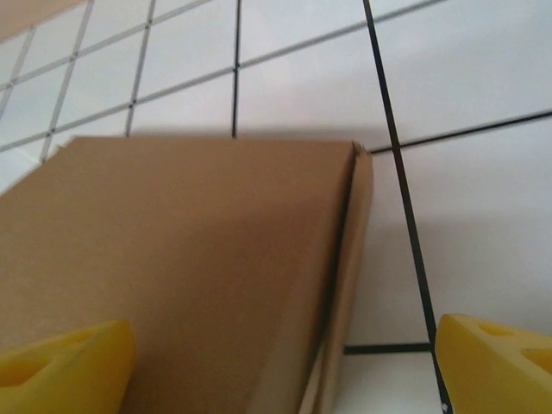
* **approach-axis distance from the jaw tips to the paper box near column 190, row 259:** 4 cm.
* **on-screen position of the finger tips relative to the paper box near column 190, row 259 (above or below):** Below.
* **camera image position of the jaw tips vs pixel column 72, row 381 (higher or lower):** Higher.
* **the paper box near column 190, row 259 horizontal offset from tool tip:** Left 4 cm.
